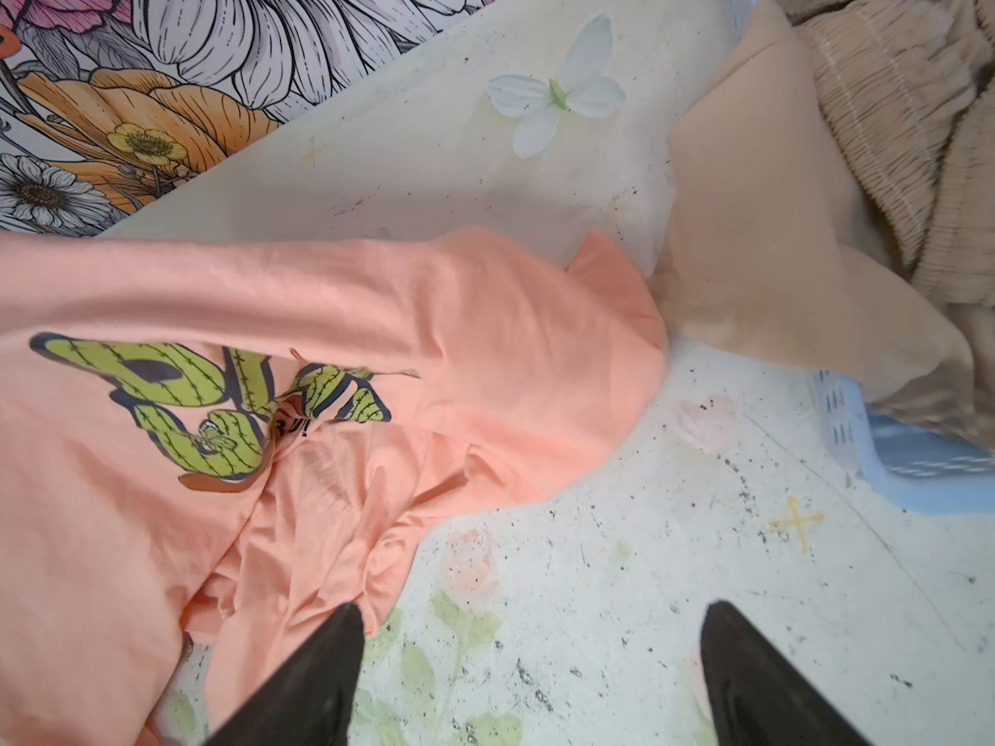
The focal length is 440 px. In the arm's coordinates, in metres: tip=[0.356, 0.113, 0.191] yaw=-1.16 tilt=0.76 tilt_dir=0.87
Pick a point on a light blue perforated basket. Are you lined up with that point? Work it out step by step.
Light blue perforated basket: pixel (980, 487)
Going straight down, the gripper lands at: (649, 527)
Offset right in the image ≈ 0.120 m
Offset up in the image ≈ 0.024 m
Image right, in the arm's axes = (cos(yaw), sin(yaw)) = (cos(-1.16), sin(-1.16)) = (0.399, -0.917)
Image up, in the arm's axes = (-sin(yaw), cos(yaw)) = (0.917, 0.399)
Move = offset right · image right + offset up · image up = 0.120 · (0.399, -0.917) + 0.024 · (0.917, 0.399) = (0.070, -0.100) m
New position = tip + move = (0.356, 0.113) + (0.070, -0.100) = (0.426, 0.013) m
Length of the move = √(0.070² + (-0.100)²) = 0.122 m
Lined up (within 0.02 m)? 0.122 ≥ 0.02, so no
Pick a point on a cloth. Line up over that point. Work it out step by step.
Cloth: pixel (161, 479)
Going straight down, the gripper lands at: (649, 527)
Offset right in the image ≈ -0.327 m
Offset up in the image ≈ 0.027 m
Image right, in the arm's axes = (cos(yaw), sin(yaw)) = (cos(-1.16), sin(-1.16)) = (0.399, -0.917)
Image up, in the arm's axes = (-sin(yaw), cos(yaw)) = (0.917, 0.399)
Move = offset right · image right + offset up · image up = -0.327 · (0.399, -0.917) + 0.027 · (0.917, 0.399) = (-0.106, 0.311) m
New position = tip + move = (0.356, 0.113) + (-0.106, 0.311) = (0.250, 0.424) m
Length of the move = √((-0.106)² + 0.311²) = 0.329 m
Already lined up (within 0.02 m)? 0.329 ≥ 0.02, so no
